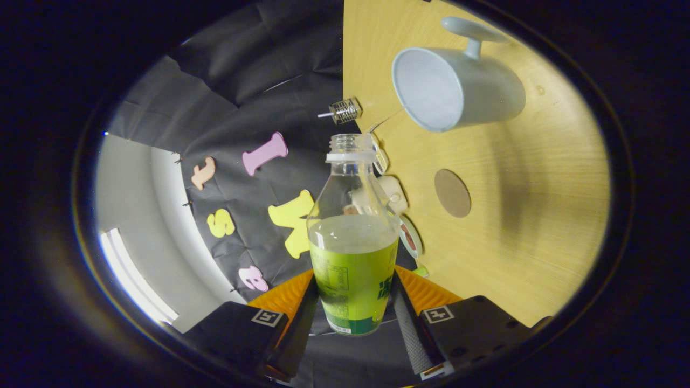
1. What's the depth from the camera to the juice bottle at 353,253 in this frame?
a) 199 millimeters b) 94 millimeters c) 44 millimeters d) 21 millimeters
b
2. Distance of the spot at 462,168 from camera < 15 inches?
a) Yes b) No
a
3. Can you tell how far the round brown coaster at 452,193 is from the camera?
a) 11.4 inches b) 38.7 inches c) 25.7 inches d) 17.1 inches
a
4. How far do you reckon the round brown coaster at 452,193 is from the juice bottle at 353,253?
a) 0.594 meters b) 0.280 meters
b
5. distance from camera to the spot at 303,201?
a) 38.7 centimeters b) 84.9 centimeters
b
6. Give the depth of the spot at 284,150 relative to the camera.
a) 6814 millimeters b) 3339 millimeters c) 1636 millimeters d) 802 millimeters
d
